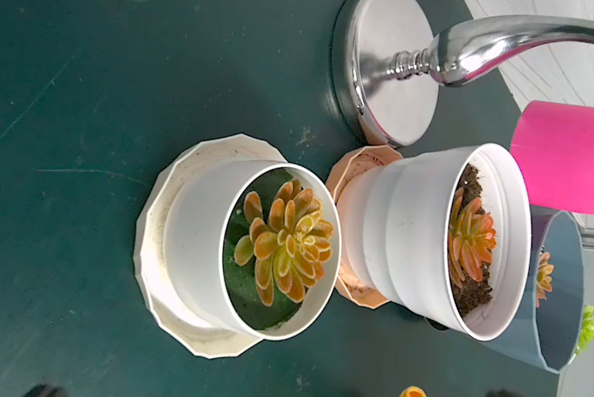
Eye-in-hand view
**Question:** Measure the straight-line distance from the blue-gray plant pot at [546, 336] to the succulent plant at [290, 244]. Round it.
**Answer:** Somewhere around 0.35 m.

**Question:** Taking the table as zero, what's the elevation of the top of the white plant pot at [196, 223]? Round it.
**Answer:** It reaches 0.07 m.

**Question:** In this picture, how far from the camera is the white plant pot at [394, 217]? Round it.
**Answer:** 0.30 m, roughly.

